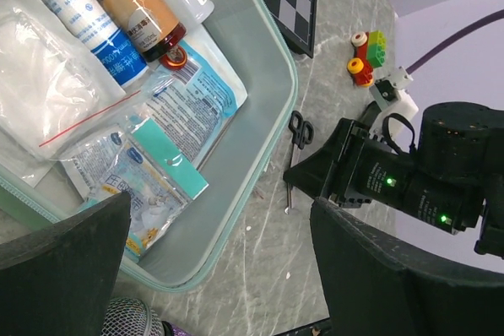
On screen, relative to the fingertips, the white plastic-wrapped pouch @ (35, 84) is higher.
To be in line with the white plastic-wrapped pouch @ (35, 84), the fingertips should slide 13 cm left.
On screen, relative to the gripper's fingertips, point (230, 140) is higher.
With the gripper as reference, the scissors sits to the right.
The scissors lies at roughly 49 cm from the camera.
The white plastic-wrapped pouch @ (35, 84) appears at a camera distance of 22 cm.
